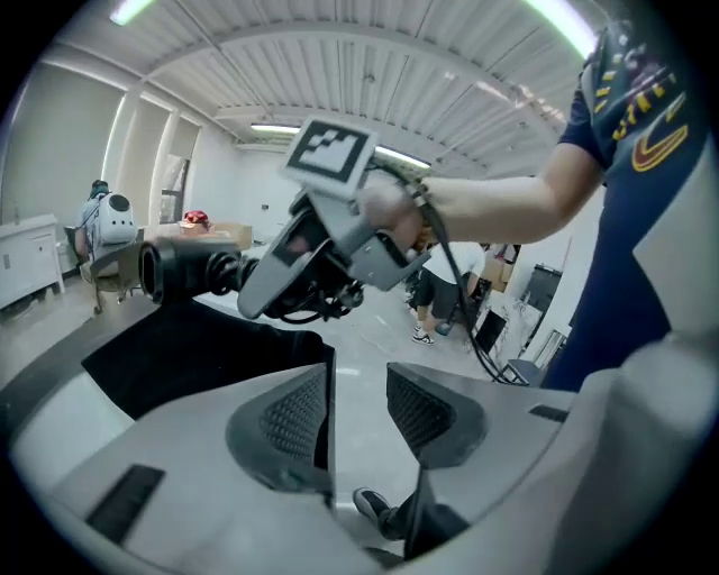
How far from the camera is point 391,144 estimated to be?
2827 millimetres

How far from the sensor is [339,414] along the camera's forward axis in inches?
34.52

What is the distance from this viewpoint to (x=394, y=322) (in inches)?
85.12

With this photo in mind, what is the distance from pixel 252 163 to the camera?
352.7 cm

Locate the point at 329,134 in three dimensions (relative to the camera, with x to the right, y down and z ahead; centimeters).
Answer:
(-2.2, -12.2, 11.0)

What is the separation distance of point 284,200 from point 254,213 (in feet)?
3.064

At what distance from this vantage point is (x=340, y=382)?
112.2 cm

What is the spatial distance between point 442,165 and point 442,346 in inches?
141.64

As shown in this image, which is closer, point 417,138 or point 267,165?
point 417,138

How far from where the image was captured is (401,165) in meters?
3.685

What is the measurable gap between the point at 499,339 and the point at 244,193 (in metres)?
5.985

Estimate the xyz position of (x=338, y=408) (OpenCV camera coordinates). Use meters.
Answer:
(-0.117, 0.788, 0.922)

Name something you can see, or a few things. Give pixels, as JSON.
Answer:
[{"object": "dryer", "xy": [180, 270]}, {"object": "bag", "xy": [191, 348]}]

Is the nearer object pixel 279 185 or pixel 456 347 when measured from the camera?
pixel 456 347

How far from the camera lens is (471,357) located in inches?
68.03

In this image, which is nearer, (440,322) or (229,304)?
(229,304)

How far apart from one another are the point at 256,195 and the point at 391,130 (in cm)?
363.3

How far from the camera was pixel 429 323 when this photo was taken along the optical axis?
6.420ft
